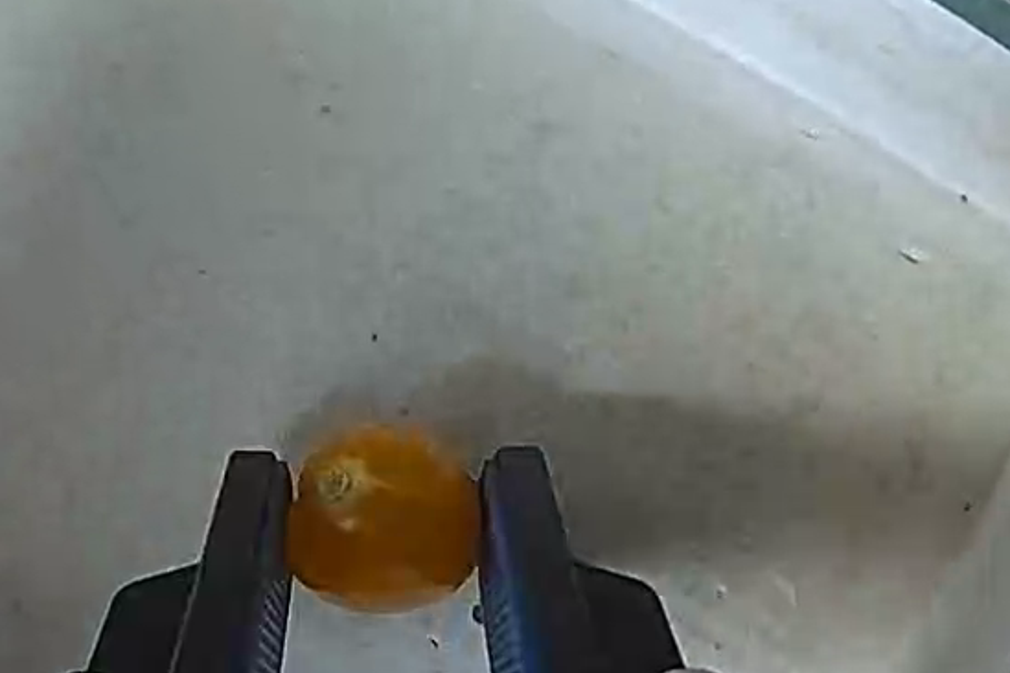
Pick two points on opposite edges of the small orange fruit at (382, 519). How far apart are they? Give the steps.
True size ≈ 2.1 cm
Edge pixels: (382, 422), (382, 615)
Size in pixels = 615 − 422 = 193 px
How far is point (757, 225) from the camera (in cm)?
13.8
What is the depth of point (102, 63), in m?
0.16
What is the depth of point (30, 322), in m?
0.14
